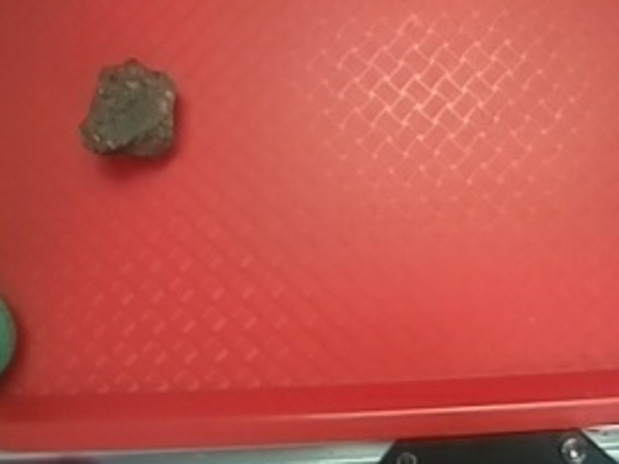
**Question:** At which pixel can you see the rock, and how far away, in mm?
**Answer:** (135,109), 285 mm

